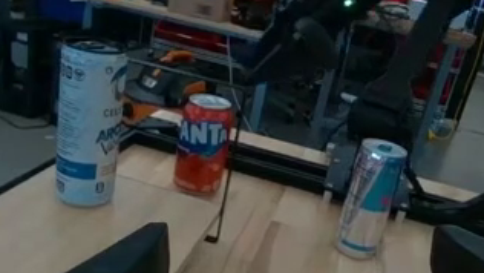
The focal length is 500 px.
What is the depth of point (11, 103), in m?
2.950
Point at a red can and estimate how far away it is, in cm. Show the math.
Position in the image: (209, 120)
Edges: (177, 139), (227, 148)
Span in pixels = √((227 − 177)² + (148 − 139)²) = 51 px
Physical span ≈ 6.5 cm
Distance = focal length × physical span / span in pixels = 500 × 6.5 / 51 = 63.7 cm
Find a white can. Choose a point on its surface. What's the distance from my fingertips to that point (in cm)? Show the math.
Where the fingertips would meet: at (314, 252), depth ≈ 11.0 cm
White can: at (92, 60), depth ≈ 43.3 cm
Ahead = object depth − fingertip depth = 43.3 − 11.0 = 32.3 cm
Right of the fingertips ≈ -16.4 cm
Down from the fingertips ≈ -11.1 cm
Distance = √(ahead² + right² + down²) = √(32.3² + (-16.4)² + (-11.1)²) = 37.9 cm
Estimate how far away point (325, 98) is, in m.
3.058
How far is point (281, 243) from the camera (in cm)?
58.7
